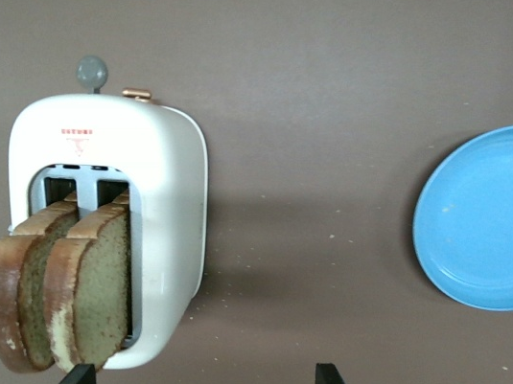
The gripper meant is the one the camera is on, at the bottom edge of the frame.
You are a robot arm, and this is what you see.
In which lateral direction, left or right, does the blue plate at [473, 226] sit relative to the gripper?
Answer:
Easy: right.
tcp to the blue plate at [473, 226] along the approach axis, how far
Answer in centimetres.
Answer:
The blue plate at [473, 226]: 24.6 centimetres.
